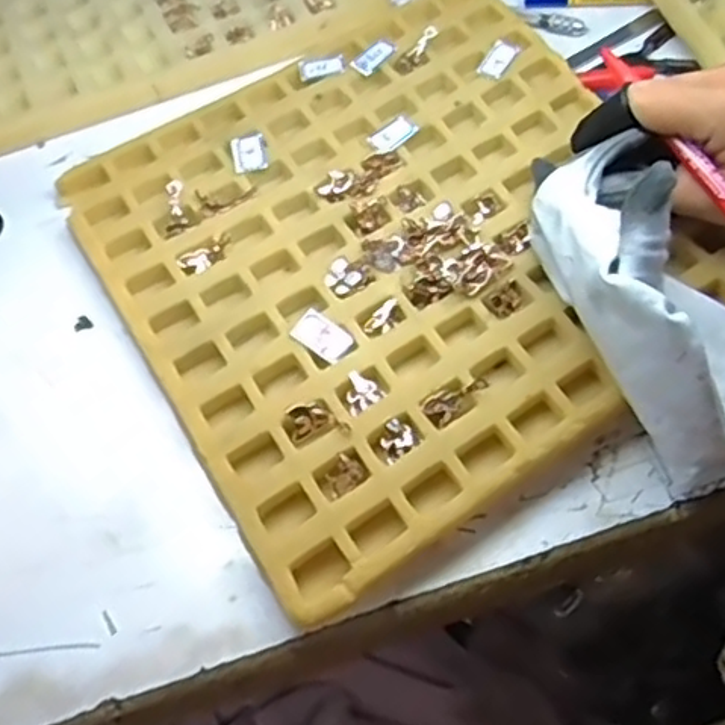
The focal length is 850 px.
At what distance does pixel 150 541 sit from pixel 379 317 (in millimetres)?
127

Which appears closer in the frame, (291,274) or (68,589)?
(68,589)

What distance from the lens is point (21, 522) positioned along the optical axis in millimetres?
358

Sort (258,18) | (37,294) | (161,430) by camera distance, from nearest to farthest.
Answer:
(161,430) < (37,294) < (258,18)

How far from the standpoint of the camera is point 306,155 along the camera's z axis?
0.424m

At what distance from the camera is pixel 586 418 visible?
33.2 cm

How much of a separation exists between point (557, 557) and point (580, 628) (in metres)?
0.141

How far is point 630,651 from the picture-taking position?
450 millimetres

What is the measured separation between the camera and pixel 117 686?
0.322 metres

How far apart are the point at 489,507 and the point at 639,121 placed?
0.170m

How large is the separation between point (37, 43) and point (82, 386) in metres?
0.221

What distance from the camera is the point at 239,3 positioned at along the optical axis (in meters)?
0.485

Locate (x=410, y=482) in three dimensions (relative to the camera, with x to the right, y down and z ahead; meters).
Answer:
(0.019, 0.045, 0.332)

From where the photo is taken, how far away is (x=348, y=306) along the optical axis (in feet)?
1.234

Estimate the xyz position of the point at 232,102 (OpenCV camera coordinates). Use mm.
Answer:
(-68, -138, 445)

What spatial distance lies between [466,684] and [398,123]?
27.4cm

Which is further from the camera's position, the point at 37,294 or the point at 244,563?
the point at 37,294

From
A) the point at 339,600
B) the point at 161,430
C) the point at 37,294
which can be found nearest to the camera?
the point at 339,600

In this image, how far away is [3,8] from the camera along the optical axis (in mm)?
496

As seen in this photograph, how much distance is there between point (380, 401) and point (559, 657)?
0.192 meters

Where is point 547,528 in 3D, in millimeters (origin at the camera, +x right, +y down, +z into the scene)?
(73, 64, 334)

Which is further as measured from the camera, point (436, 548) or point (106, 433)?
point (106, 433)

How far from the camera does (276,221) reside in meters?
0.404
